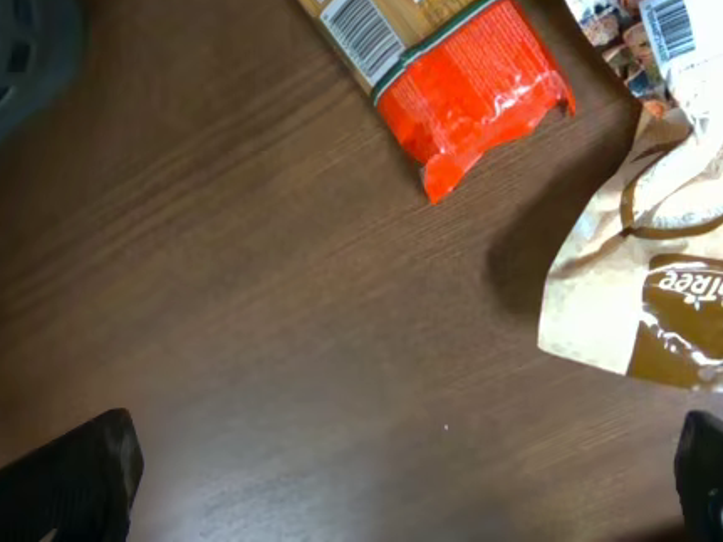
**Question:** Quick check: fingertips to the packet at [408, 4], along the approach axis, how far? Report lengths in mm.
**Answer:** About 203 mm.

